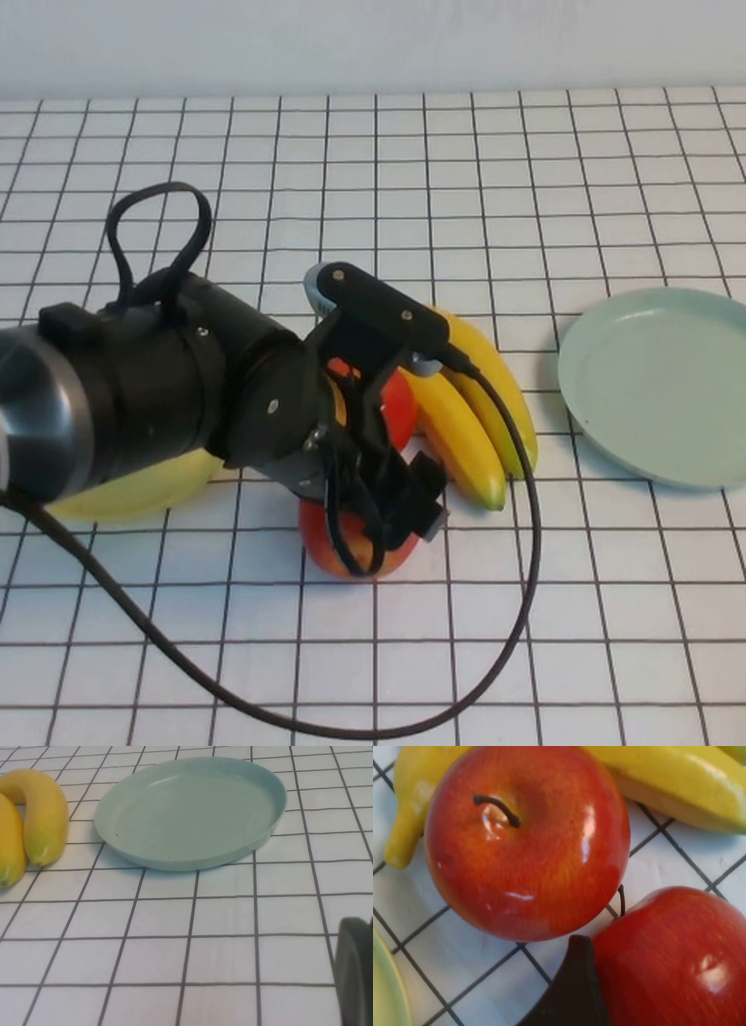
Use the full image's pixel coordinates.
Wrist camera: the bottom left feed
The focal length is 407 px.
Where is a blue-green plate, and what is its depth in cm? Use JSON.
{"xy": [192, 814], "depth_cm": 41.6}
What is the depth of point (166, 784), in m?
0.46
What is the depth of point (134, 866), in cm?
36.7
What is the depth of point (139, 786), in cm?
45.3
